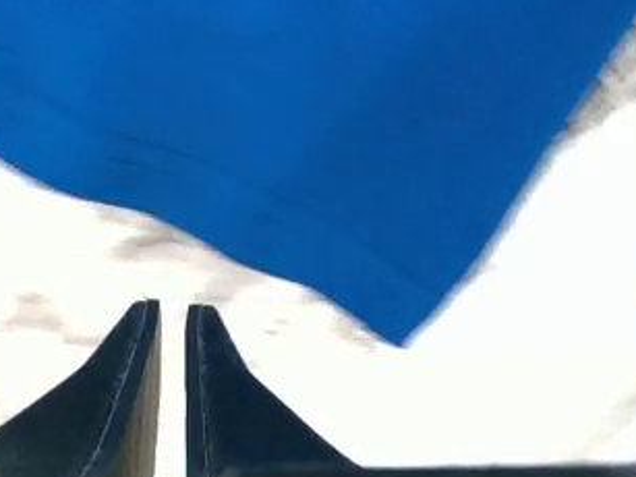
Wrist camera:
Query: From where this photo was taken, how far away is the point at <489, 152> (centimetres)?
Result: 20.2
Query: From the camera's point of view, which is nearer: the point at <40, 324> or the point at <160, 438>?
Result: point at <160, 438>
Query: Along the viewing direction, how far away is the point at <150, 446> (centimetres)?
Result: 11.1
Query: Give me the depth of the point at <489, 355>. Report lengths in centimetres.
Result: 23.2
Query: From the point at <150, 446>, how far is the point at <525, 351> (centimetres)?
Result: 14.2
